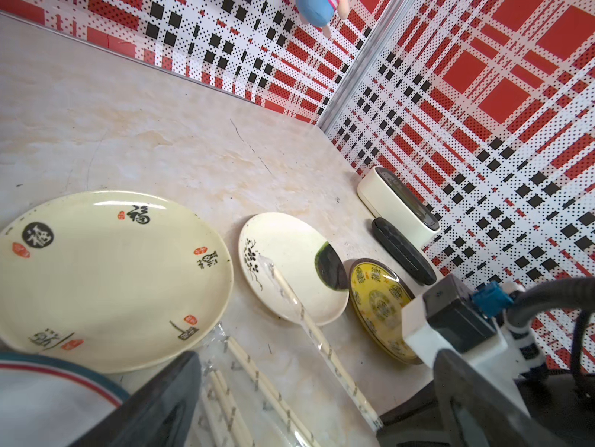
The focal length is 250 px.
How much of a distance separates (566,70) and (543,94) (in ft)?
0.160

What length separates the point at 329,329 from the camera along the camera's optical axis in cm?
28.3

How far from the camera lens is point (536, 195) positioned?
0.500 metres

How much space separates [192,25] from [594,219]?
0.854 metres

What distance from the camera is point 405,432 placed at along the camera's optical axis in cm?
20.2

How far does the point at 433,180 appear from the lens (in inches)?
25.04

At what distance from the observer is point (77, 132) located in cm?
27.9

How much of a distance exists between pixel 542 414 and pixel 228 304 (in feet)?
0.796

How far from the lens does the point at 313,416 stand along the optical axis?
21.3 cm

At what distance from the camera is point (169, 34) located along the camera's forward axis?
0.488 m

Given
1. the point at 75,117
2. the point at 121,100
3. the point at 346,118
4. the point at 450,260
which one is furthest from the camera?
the point at 346,118

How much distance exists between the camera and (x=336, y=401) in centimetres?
23.2

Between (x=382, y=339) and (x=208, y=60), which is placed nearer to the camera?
(x=382, y=339)

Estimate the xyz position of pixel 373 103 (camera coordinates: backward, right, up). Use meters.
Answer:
(-0.731, 0.230, 0.334)

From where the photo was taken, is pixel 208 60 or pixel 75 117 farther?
pixel 208 60

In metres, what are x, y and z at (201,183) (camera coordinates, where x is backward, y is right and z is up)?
(-0.329, -0.120, 0.048)

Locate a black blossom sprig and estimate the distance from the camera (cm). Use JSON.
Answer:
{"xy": [251, 256], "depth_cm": 28.7}

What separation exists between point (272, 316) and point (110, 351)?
0.128 metres
